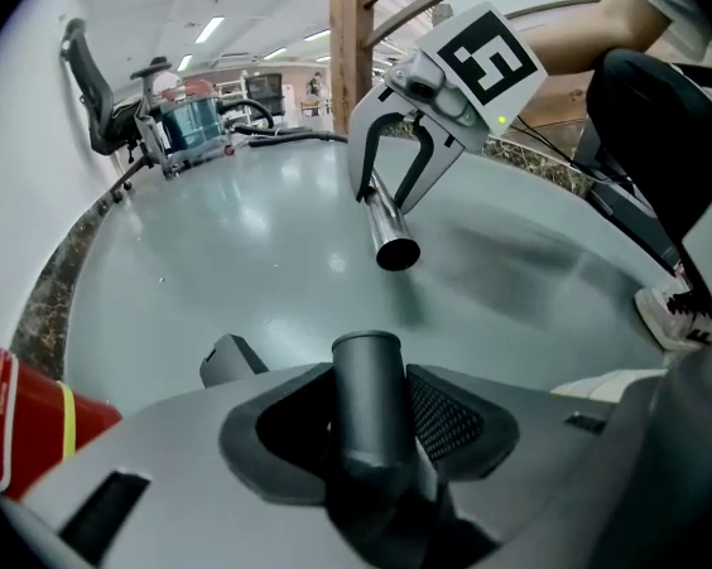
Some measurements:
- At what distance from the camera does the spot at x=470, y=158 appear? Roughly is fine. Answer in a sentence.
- I'd estimate 631mm.
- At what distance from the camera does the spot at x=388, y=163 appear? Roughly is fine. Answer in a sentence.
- I'd estimate 505mm.
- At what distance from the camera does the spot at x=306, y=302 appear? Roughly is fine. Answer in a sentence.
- I'd estimate 189mm.
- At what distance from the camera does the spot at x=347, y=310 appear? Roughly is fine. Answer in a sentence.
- I'd estimate 181mm.
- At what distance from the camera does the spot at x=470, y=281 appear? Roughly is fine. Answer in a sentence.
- I'd estimate 200mm.
